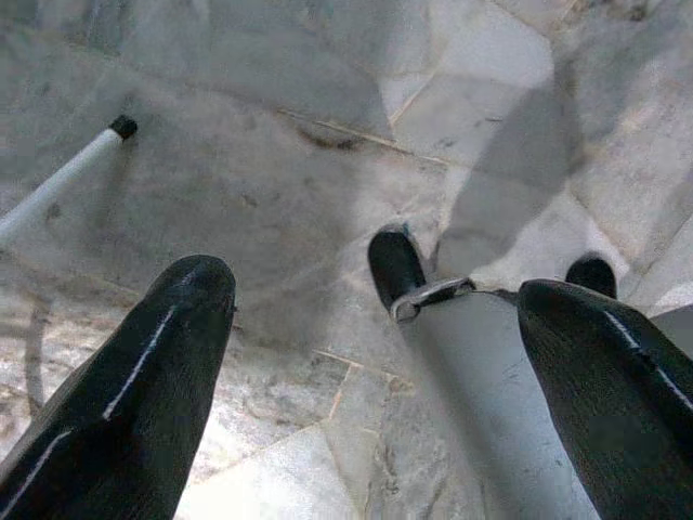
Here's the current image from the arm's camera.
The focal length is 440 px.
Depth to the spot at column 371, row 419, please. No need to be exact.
634 millimetres

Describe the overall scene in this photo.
The view looks down past two dark gripper fingers at a floor of irregular, greyish stone pieces. A white pole with a black tip comes in from the left, and a smooth grey object with a metal piece at its end is at the lower right. Dark rounded tips, possibly shoes, show beyond the grey object, and shadows fall across the floor.

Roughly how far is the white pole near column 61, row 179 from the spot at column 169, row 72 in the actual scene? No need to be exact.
209 millimetres

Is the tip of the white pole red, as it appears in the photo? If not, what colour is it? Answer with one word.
Black

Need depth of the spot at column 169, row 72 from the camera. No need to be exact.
617 millimetres

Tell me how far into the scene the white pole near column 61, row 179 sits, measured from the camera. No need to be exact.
542 millimetres

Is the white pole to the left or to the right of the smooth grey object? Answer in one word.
Left

